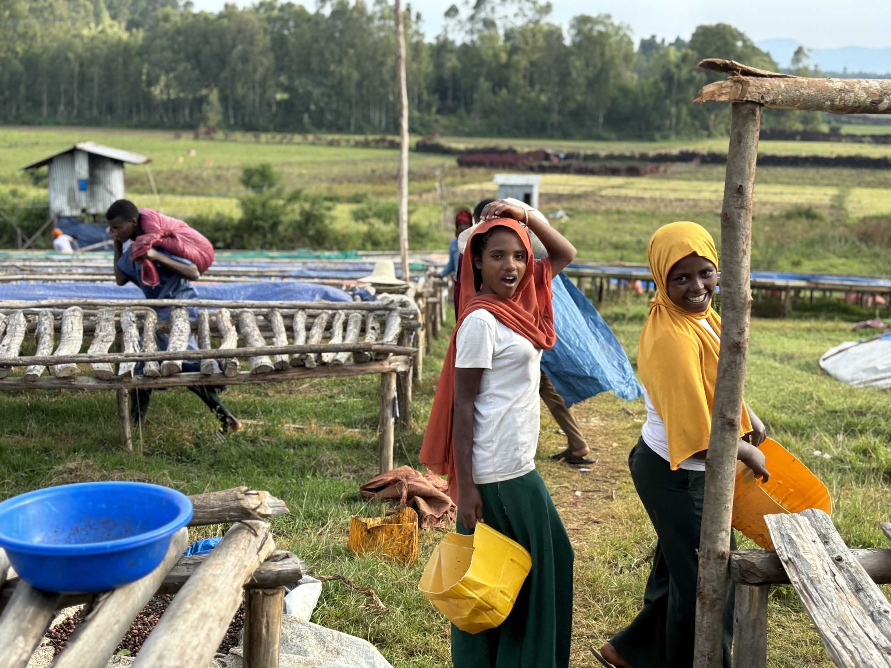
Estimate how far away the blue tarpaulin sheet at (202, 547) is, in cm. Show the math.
Opposite edges: (182, 554), (221, 537)
True size: about 17.7 cm
Size in the image = sqrt((221 - 182)^2 + (554 - 537)^2) = 43 px
Focal length: about 850 px
Depth = focal length * true size / size in the image = 850 * 17.7 / 43 = 349.9 cm
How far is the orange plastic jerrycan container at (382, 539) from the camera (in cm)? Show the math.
Opposite edges: (348, 535), (417, 535)
True size: about 33.2 cm
Size in the image = 417 - 348 = 69 px
Depth = focal length * true size / size in the image = 850 * 33.2 / 69 = 409.0 cm
